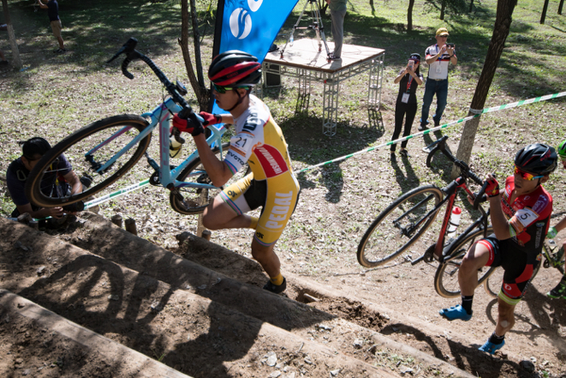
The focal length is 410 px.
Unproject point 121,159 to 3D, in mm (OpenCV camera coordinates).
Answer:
(-3321, -614, 8536)

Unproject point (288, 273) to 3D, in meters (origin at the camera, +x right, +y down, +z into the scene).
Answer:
(0.08, 1.10, 5.32)

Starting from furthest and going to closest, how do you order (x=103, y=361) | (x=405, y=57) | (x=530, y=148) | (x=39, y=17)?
1. (x=39, y=17)
2. (x=405, y=57)
3. (x=530, y=148)
4. (x=103, y=361)

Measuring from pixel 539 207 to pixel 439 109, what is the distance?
246 inches

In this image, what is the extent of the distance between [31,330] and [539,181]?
14.5ft

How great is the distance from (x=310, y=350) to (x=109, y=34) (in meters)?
18.7

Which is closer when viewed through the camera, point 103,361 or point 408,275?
point 103,361

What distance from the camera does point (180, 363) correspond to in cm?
313

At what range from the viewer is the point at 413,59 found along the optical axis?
8368 mm

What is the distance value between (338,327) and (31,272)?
2978 millimetres

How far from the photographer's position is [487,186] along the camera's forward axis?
380cm

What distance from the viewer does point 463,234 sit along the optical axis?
16.1 ft

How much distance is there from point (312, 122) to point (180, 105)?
7.43 meters

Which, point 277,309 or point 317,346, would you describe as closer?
point 317,346

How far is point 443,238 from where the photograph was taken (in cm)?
493

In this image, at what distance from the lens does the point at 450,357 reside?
12.6 ft

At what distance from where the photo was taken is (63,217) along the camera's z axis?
4967mm

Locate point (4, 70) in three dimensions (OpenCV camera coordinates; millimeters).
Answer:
(-8784, -3730, 13265)

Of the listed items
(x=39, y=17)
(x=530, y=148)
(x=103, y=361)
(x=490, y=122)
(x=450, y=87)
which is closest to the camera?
(x=103, y=361)

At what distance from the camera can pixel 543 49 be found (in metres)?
17.4

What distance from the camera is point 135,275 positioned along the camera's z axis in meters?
3.98

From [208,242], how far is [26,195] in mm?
2160
